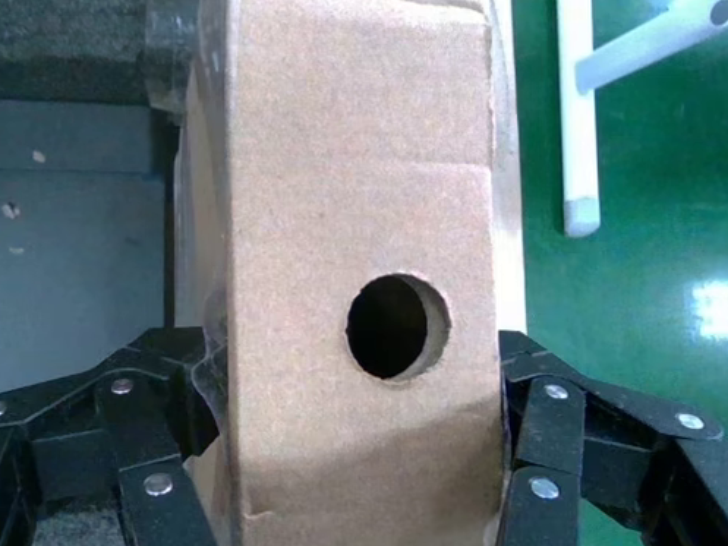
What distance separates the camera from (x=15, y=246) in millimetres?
357

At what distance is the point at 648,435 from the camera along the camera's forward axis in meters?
0.112

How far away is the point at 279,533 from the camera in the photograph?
107mm

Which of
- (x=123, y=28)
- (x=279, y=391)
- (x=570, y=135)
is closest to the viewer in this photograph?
(x=279, y=391)

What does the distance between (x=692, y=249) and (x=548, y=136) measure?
1.236 ft

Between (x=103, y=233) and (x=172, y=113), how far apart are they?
0.083m

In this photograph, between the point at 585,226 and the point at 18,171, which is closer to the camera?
the point at 18,171

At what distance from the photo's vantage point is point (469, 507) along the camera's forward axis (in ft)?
0.389

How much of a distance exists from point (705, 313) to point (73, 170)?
128.3 centimetres

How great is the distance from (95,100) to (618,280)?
1111 millimetres

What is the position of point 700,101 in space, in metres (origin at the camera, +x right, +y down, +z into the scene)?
(0.649, -0.332, 1.311)

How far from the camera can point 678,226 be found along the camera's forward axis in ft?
4.261

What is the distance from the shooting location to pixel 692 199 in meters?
1.308

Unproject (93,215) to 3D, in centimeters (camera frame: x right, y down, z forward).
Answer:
(-16.3, -3.5, 37.0)

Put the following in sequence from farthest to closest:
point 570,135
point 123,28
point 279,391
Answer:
point 570,135, point 123,28, point 279,391

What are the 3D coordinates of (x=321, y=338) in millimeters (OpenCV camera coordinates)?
(-8, 11, 110)

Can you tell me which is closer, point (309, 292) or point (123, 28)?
point (309, 292)

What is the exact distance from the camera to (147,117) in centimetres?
37.2

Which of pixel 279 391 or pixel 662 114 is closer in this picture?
pixel 279 391

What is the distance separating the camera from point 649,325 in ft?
4.216

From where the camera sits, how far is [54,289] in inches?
14.38

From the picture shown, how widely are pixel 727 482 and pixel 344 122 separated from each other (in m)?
0.082
